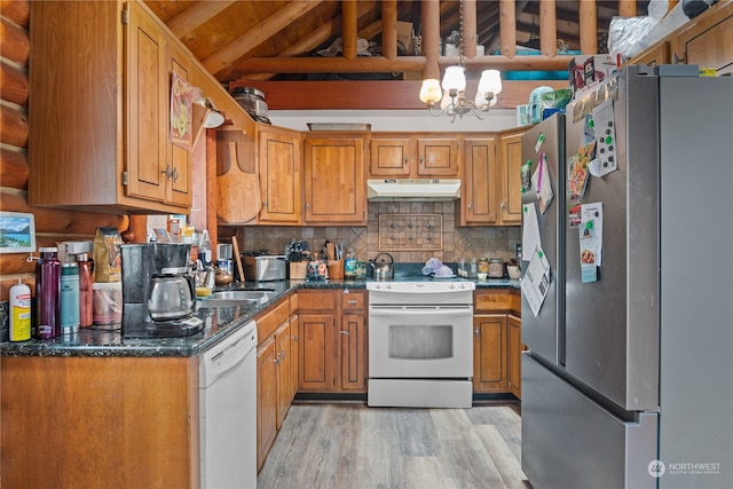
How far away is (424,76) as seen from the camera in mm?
3730

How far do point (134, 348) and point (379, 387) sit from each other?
218 centimetres

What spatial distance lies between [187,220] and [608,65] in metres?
2.69

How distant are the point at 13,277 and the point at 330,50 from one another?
3257 mm

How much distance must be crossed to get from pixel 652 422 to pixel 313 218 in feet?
9.21

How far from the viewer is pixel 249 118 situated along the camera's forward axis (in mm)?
3189

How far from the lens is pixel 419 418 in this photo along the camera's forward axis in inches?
115

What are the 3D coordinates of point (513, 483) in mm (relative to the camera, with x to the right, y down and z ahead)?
(785, 1277, 2107)

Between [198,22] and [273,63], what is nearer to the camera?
[198,22]

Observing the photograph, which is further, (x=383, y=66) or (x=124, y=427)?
(x=383, y=66)

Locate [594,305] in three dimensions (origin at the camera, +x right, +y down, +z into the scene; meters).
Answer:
(0.81, 0.21, 1.40)

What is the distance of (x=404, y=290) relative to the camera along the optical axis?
3.14 meters

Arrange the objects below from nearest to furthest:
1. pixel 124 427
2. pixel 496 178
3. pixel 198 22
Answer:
pixel 124 427 → pixel 198 22 → pixel 496 178

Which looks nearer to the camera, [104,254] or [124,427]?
[124,427]

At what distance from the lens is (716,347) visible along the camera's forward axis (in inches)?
48.3

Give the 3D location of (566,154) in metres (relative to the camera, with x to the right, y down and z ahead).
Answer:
(0.82, -0.37, 1.61)

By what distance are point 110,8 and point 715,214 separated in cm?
215

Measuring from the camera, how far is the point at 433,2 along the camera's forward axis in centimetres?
359

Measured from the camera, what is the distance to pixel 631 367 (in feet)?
4.05

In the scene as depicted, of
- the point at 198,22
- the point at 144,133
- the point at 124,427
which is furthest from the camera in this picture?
the point at 198,22

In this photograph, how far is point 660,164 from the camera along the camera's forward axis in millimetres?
1229

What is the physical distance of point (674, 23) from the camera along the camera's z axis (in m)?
1.79

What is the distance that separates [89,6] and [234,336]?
52.7 inches
